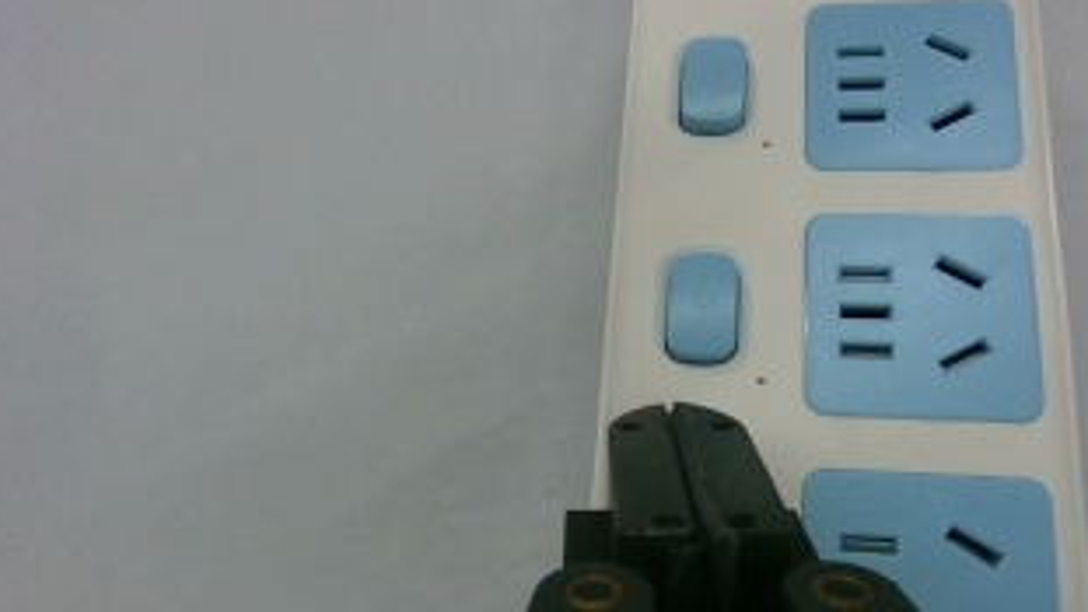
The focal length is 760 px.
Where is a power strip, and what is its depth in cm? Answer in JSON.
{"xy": [837, 302], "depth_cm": 11.8}
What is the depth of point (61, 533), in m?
0.16
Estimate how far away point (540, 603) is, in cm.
6.9
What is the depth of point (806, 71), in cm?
13.0
